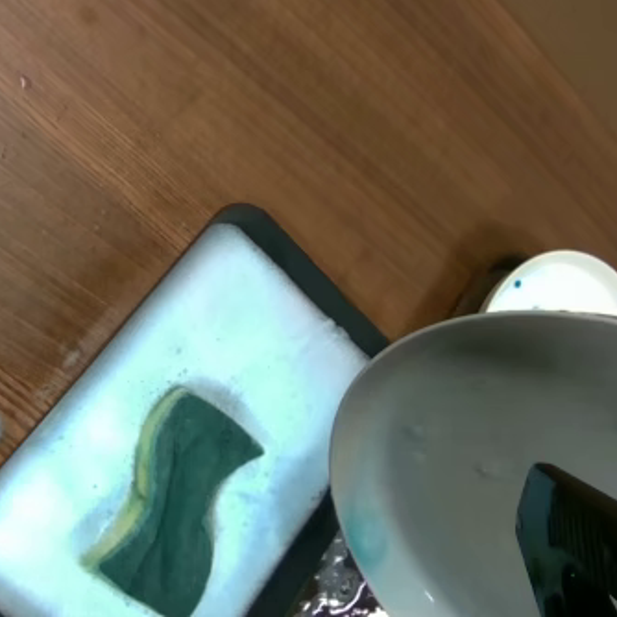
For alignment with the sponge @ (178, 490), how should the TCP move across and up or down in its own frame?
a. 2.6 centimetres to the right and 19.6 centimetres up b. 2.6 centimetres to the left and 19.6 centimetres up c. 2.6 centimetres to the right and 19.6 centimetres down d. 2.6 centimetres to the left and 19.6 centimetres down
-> d
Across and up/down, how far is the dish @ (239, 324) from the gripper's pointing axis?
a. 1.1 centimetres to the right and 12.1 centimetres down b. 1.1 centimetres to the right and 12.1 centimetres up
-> a
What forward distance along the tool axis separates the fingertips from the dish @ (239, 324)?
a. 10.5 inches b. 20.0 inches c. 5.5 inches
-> a
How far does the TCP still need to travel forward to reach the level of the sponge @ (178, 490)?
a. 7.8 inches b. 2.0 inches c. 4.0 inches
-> a
